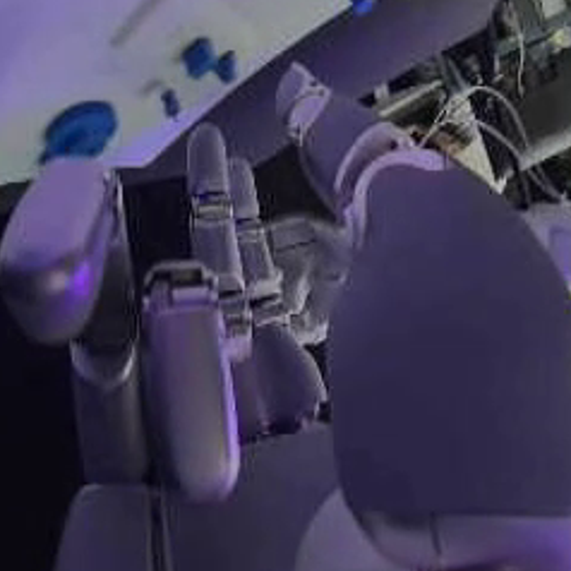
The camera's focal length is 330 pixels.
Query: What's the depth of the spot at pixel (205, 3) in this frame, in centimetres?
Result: 17.5 centimetres.
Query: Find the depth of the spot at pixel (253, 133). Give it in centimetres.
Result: 50.8 centimetres.
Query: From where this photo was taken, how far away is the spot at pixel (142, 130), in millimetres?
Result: 301 millimetres.
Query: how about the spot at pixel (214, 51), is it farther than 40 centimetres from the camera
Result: No.
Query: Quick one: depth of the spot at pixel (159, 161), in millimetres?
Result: 430 millimetres.
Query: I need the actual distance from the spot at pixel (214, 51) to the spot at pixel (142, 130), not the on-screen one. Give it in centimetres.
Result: 11.9 centimetres.
